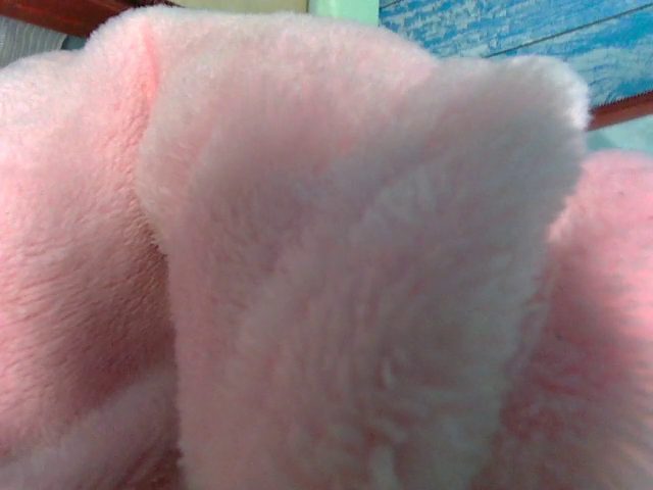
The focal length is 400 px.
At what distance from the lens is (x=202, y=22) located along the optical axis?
0.07m

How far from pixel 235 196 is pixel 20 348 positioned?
0.04 meters

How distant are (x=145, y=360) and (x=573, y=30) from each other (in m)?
0.45

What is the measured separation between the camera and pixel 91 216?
0.219 feet

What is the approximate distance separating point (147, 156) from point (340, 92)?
35mm

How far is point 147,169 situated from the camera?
69 millimetres

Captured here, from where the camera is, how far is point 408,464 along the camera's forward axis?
0.151 ft

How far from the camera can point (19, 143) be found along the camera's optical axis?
0.06m

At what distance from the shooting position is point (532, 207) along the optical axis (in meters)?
0.05

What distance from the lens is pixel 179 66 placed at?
0.07 m

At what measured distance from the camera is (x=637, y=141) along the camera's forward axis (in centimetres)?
26.1

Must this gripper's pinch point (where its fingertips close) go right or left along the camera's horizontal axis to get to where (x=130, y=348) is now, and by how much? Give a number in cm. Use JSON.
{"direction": "left", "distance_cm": 3.6}

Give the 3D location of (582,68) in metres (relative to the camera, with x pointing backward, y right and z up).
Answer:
(-0.364, 0.235, 0.160)

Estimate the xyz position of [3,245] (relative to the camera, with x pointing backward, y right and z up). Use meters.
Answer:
(-0.060, -0.049, 0.000)

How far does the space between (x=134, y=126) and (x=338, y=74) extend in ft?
0.13

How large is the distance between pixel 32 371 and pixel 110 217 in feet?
0.09

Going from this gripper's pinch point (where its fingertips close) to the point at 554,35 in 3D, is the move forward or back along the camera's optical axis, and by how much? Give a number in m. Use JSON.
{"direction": "forward", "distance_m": 0.279}

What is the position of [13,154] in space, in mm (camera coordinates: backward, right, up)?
(-63, -50, 14)

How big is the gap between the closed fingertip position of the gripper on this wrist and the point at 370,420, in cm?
5.0

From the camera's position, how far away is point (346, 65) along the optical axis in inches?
2.44

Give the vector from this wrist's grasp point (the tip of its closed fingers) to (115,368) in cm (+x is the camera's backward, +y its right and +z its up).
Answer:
(2.8, -3.8, 1.1)
